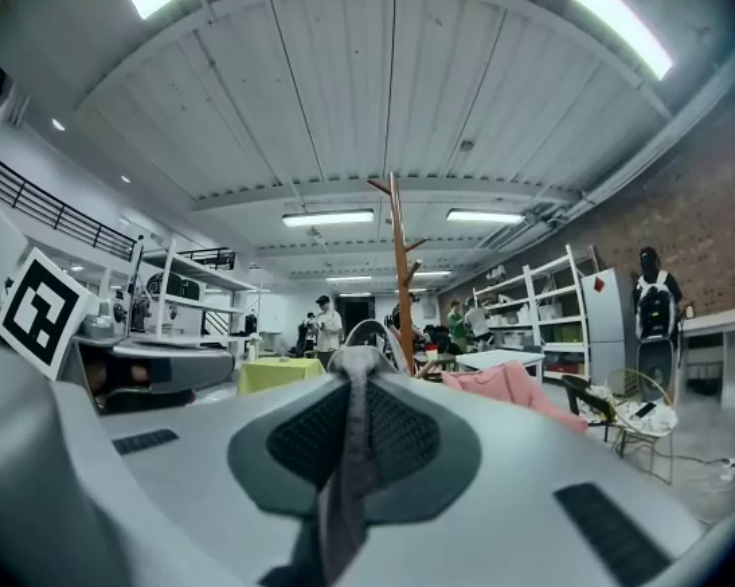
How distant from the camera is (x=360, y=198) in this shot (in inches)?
93.97

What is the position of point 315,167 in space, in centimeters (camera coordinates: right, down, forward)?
(-54.5, -131.7, 184.9)

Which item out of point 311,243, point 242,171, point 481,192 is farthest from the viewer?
point 311,243

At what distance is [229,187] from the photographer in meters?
1.951

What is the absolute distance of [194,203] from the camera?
203.7cm

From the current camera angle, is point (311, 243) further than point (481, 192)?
Yes

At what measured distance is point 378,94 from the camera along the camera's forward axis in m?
1.117

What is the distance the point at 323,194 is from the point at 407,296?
1.941 meters

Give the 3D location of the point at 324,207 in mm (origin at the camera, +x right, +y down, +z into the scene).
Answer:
(-575, -1150, 2537)

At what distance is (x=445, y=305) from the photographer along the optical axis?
18.697ft

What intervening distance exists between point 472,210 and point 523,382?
1.960m

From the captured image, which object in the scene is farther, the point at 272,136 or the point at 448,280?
the point at 448,280

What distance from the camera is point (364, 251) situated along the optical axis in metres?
3.815

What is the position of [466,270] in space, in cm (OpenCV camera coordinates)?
(243.8, -53.0, 469.8)

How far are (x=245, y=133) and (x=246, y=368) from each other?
2.371m

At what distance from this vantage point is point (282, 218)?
2.216 m

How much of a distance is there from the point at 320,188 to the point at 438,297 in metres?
4.962

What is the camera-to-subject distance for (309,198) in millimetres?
2087

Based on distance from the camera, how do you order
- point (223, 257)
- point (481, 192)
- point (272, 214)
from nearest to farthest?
point (481, 192)
point (272, 214)
point (223, 257)

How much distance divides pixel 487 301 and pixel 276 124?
4.677 m

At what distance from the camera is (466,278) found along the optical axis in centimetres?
470.6

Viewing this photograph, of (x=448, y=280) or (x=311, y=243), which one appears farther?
(x=448, y=280)

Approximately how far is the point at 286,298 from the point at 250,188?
12.130 feet
